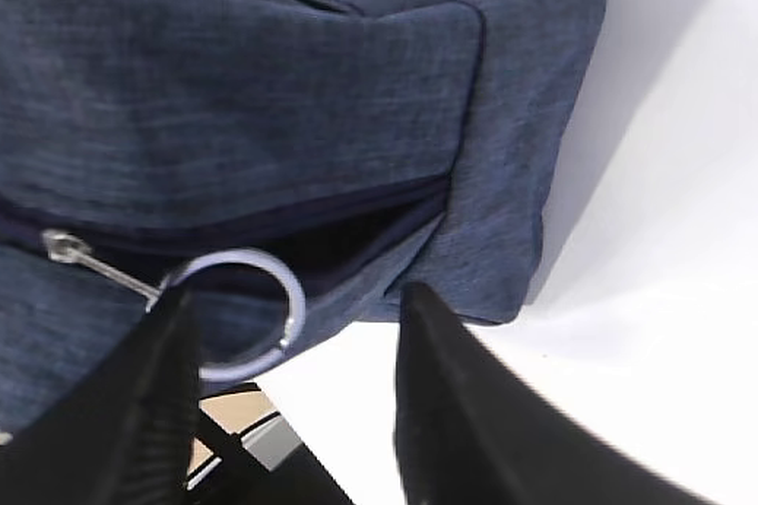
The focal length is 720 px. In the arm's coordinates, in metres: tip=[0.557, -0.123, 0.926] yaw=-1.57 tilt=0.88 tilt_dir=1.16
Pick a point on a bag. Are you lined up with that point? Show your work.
Bag: pixel (168, 64)
Where the gripper would land if lowered straight down: (653, 225)
Gap right in the picture ≈ -0.023 m
Gap up in the picture ≈ 0.045 m
Picture right, in the arm's axes = (cos(yaw), sin(yaw)) = (cos(-1.57), sin(-1.57)) = (0.001, -1.000)
Picture up, in the arm's axes = (-sin(yaw), cos(yaw)) = (1.000, 0.001)
Move = gap right × picture right + gap up × picture up = -0.023 × (0.001, -1.000) + 0.045 × (1.000, 0.001) = (0.045, 0.023) m
Target = tip + move = (0.557, -0.123) + (0.045, 0.023) = (0.602, -0.100) m
Length of the move = √(0.045² + 0.023²) = 0.051 m
Lined up (within 0.02 m)? 0.051 ≥ 0.02, so no
